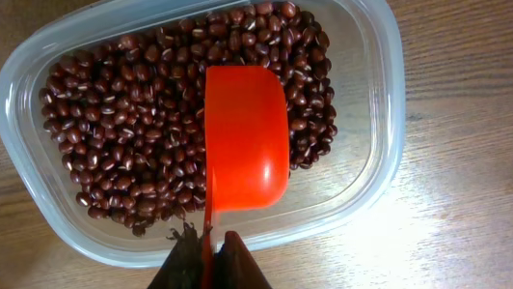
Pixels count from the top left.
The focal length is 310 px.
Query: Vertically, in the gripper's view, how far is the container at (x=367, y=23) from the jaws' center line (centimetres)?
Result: 6.0 cm up
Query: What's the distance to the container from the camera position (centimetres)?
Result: approx. 11.2 cm
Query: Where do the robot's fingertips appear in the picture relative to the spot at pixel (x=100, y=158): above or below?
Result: below
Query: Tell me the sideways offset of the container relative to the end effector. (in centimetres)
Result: 5.5 cm to the right
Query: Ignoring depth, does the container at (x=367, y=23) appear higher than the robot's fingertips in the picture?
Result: yes
